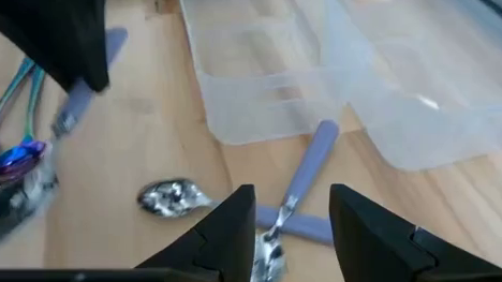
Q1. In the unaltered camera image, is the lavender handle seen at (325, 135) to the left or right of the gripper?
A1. Right.

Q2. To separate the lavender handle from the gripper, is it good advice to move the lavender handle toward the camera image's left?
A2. No.

